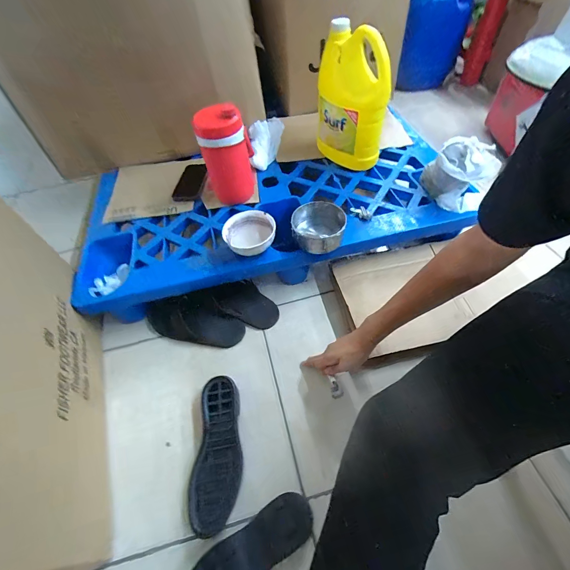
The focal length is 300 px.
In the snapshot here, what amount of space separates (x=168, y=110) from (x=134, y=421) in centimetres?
97.6

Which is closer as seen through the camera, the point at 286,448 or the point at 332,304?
the point at 286,448

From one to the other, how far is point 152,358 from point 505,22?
70.32 inches

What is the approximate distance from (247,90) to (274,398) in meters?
1.247

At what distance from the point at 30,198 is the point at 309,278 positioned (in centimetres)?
102.8

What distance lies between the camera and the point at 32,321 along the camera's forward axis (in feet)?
2.202

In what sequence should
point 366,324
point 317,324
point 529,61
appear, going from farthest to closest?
1. point 529,61
2. point 317,324
3. point 366,324

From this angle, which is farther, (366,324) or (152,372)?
(152,372)

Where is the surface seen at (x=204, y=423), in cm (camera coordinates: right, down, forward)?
(-15.5, 26.8, 58.3)

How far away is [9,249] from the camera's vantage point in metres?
0.615

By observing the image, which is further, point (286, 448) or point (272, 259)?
point (272, 259)

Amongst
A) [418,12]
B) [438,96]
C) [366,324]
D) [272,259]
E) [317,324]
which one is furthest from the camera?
[438,96]

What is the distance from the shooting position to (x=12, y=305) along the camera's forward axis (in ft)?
2.108

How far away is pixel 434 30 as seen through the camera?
4.121 feet

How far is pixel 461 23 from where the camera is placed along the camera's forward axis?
127.7 centimetres

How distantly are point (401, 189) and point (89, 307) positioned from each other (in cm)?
79.7

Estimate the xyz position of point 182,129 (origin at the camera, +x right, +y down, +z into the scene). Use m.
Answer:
(-0.406, -0.621, 1.192)

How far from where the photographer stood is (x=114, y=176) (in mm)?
936

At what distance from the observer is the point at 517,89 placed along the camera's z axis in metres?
0.966

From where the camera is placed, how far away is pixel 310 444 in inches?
22.63

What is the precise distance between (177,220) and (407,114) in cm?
129.9

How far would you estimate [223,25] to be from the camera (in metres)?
0.880

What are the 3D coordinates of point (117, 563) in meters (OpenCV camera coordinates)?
(-0.269, 0.448, 0.489)
